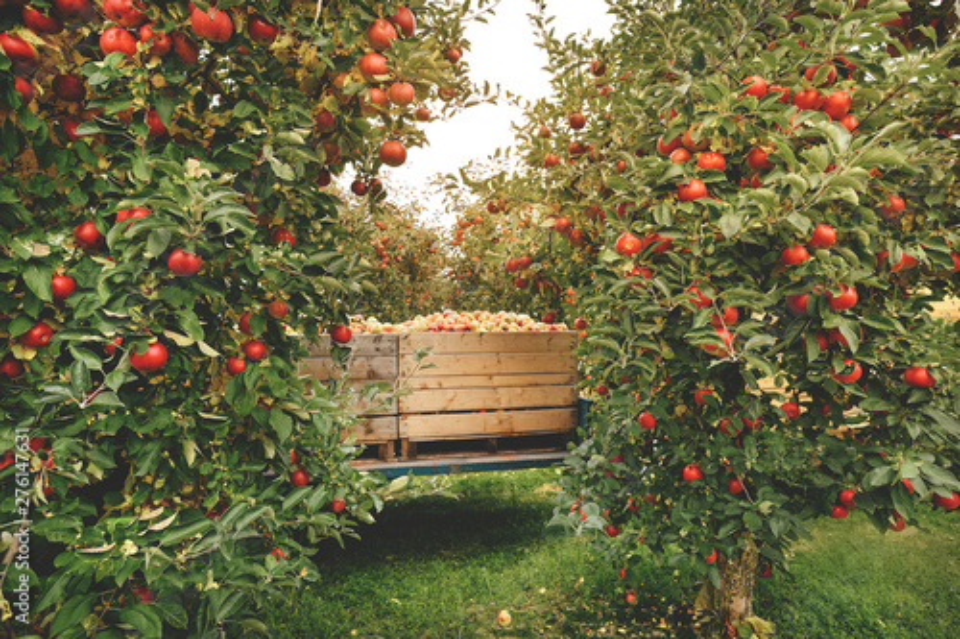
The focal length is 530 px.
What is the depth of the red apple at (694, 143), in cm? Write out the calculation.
Endpoints: (692, 125), (705, 150)
Actual size ~ 10.2 cm
Size in pixels = sqrt((705 - 692)**2 + (150 - 125)**2) = 28 px
Distance from the camera = focal length * actual size / size in pixels = 530 * 10.2 / 28 = 193.1 cm
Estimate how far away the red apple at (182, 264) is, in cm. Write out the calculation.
Endpoints: (167, 262), (201, 262)
Actual size ~ 8.1 cm
Size in pixels = 201 - 167 = 34 px
Distance from the camera = focal length * actual size / size in pixels = 530 * 8.1 / 34 = 126.3 cm
